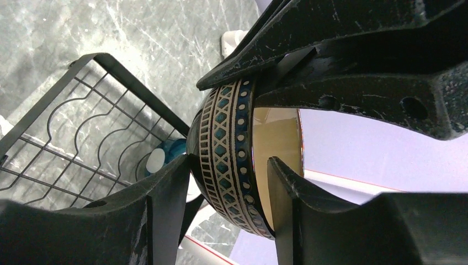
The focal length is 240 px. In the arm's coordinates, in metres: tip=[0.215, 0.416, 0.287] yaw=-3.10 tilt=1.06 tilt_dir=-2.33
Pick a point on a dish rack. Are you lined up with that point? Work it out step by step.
Dish rack: at (76, 147)
Where the gripper would land if it went straight down: (72, 118)
Error right in the picture ≈ 0.000 m
Error up in the picture ≈ -0.041 m
Picture right, in the arm's axes = (cos(yaw), sin(yaw)) = (cos(-3.10), sin(-3.10)) = (-0.999, -0.042)
Picture up, in the arm's axes = (-sin(yaw), cos(yaw)) = (0.042, -0.999)
Move = error right × picture right + error up × picture up = 0.000 × (-0.999, -0.042) + (-0.041) × (0.042, -0.999) = (-0.002, 0.041) m
Target = tip + move = (0.215, 0.416) + (-0.002, 0.041) = (0.213, 0.457) m
Distance to move = √((-0.002)² + 0.041²) = 0.041 m
Lined up (within 0.02 m)? 0.041 ≥ 0.02, so no
